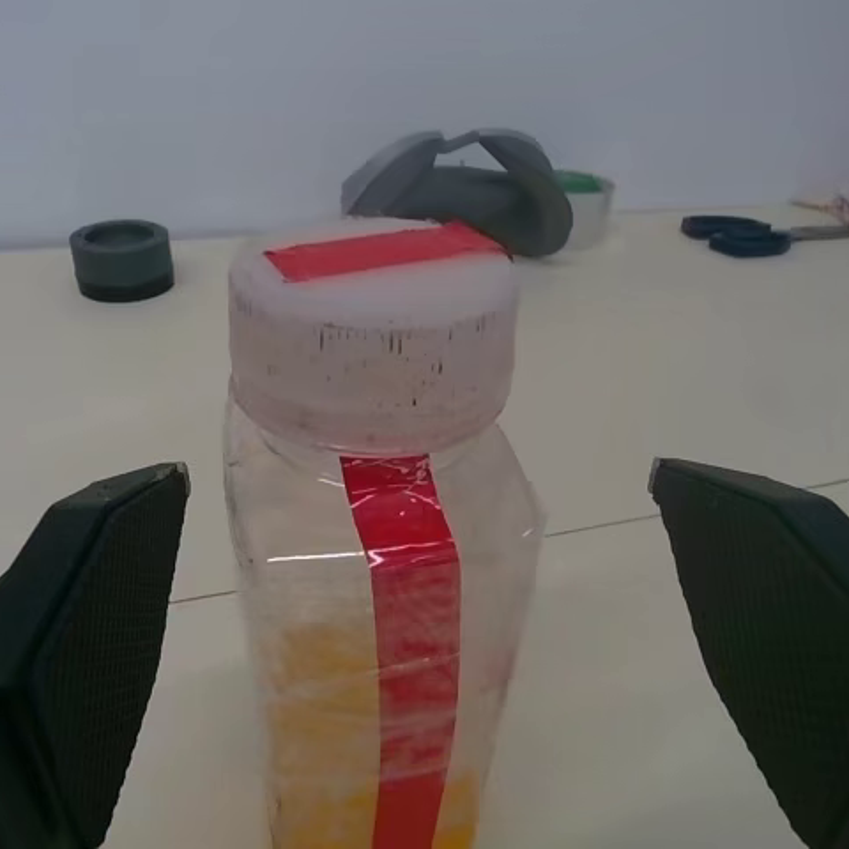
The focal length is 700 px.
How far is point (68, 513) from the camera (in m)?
0.076
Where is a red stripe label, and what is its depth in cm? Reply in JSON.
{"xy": [395, 504], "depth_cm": 8.4}
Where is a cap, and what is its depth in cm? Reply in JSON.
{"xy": [121, 257], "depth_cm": 43.4}
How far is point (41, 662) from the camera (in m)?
0.059
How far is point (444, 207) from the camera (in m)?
0.492
